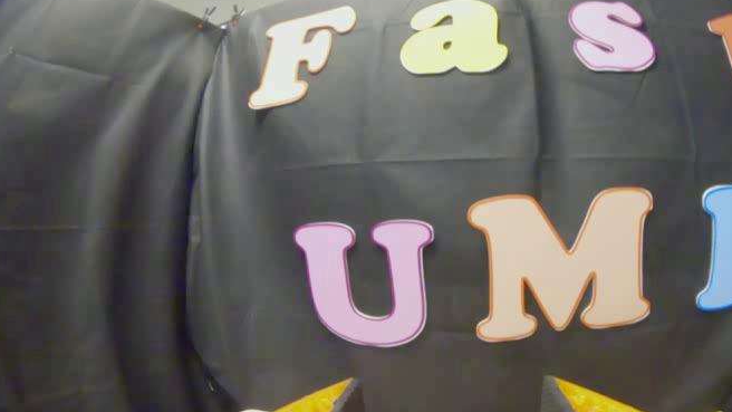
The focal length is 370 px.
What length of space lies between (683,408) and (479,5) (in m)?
1.173

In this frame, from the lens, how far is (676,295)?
0.504m

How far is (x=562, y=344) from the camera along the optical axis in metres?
0.573

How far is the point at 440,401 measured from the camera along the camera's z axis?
0.642 m

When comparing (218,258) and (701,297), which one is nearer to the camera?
(701,297)

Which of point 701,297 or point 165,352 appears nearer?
point 701,297

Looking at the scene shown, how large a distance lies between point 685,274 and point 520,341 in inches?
14.90

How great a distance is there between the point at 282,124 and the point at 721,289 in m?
1.042

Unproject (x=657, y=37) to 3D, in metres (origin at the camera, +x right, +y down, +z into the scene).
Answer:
(0.609, -0.474, 0.546)

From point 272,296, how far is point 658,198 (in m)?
0.836

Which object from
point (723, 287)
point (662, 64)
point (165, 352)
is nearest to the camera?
point (723, 287)

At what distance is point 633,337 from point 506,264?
1.067ft

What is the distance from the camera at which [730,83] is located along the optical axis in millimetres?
478

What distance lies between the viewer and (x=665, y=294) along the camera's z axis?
0.513 meters

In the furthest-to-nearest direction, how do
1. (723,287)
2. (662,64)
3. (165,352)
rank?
(165,352)
(662,64)
(723,287)

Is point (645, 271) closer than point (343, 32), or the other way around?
point (645, 271)

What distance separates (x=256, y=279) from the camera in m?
0.788

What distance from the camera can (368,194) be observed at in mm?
712

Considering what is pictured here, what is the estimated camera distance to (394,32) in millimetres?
731

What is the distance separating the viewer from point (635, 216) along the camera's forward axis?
1.778 feet

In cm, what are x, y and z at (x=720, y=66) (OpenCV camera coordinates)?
(77.5, -42.3, 48.8)

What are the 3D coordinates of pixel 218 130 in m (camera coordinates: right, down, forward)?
(-0.379, -0.218, 0.851)

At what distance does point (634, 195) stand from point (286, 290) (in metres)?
0.741
